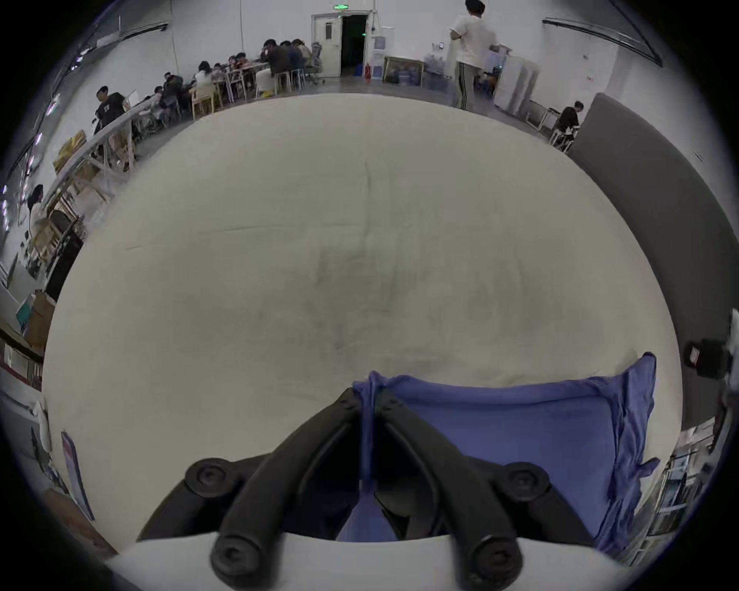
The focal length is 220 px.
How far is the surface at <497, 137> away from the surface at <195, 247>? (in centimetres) 87 cm
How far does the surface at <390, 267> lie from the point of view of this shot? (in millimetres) 223 mm
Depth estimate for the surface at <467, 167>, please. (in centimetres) 36 cm
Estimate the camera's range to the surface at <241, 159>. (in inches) 13 in
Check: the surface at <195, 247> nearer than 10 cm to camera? no
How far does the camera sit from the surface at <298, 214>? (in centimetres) 25 cm
